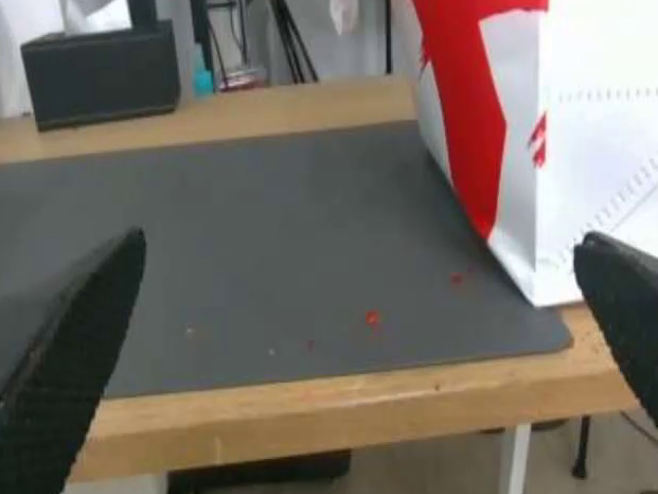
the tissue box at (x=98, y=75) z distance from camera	29.0 inches
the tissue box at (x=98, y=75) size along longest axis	8.3 inches
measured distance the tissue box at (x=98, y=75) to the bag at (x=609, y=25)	26.6 inches
